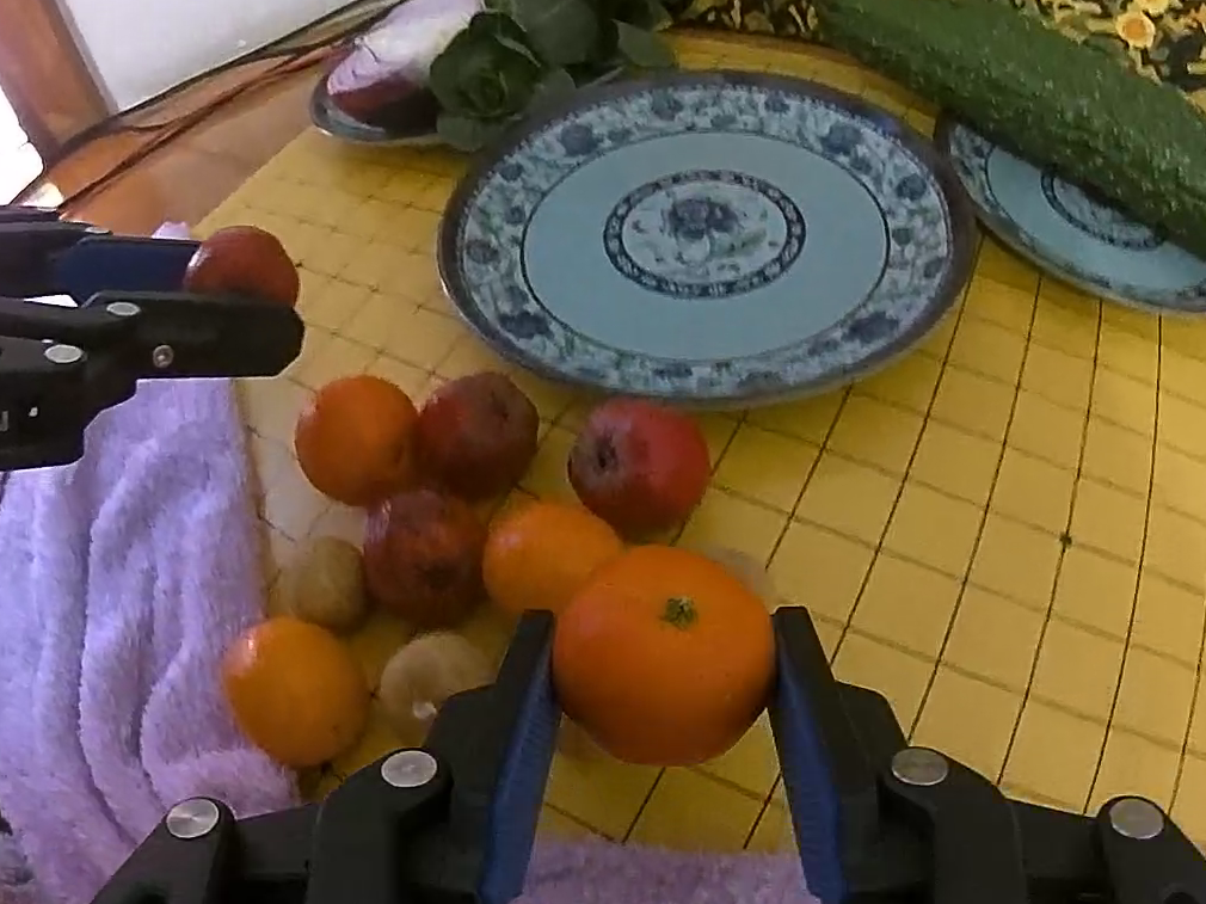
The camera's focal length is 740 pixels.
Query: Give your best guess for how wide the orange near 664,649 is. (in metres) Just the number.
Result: 0.03
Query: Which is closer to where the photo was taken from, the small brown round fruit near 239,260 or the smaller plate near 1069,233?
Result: small brown round fruit
